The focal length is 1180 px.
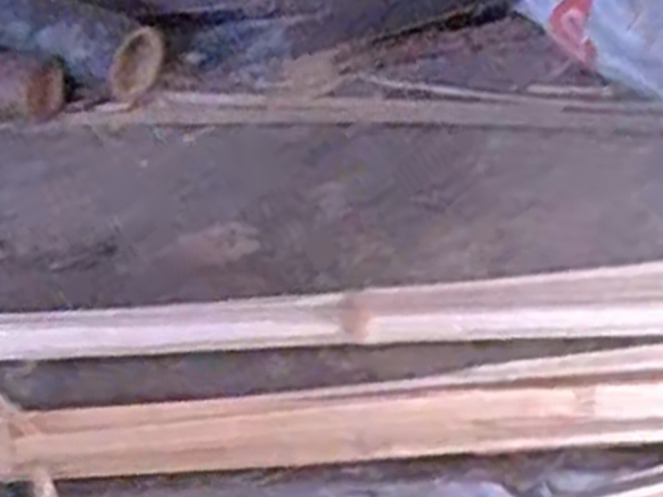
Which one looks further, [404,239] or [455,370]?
[404,239]

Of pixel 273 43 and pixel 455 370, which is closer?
pixel 455 370

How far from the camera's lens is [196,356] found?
825 millimetres

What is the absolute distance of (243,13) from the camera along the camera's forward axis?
1170 millimetres

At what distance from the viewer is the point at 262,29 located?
3.828 feet

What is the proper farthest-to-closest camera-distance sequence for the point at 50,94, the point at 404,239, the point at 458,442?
the point at 50,94, the point at 404,239, the point at 458,442

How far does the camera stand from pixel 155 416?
30.33 inches

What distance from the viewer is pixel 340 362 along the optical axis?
793 mm

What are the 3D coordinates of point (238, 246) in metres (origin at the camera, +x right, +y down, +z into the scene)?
(-0.074, -0.002, 0.928)

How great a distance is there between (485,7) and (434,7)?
0.160 ft

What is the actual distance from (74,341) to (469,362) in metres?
0.279

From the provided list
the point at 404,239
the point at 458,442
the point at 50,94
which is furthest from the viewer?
the point at 50,94

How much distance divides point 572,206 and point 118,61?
0.452 metres

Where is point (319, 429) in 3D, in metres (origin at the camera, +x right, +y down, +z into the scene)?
(-0.008, 0.115, 0.751)

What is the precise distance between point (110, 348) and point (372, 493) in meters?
0.224

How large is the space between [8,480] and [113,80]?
0.469 meters

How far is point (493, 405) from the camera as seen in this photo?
743 millimetres

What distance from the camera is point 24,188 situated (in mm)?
1013

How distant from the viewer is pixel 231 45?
1.158 meters

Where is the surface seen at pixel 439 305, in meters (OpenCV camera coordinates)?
(0.074, 0.039, 0.821)

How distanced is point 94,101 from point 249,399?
42.6 centimetres

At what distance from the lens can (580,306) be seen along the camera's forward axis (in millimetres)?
803
